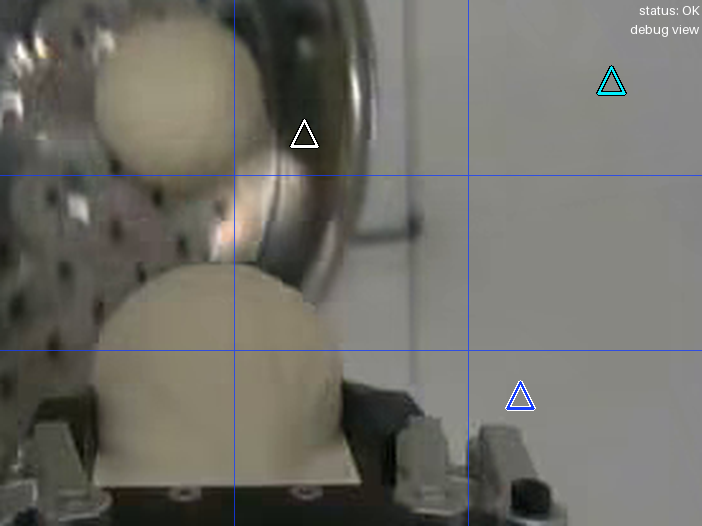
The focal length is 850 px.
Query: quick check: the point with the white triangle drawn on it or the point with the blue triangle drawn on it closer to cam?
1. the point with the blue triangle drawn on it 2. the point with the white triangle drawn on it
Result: 2.
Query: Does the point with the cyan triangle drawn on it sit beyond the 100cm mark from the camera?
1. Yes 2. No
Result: 2.
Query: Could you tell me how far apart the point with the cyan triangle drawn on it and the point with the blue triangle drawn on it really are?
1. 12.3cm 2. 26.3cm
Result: 2.
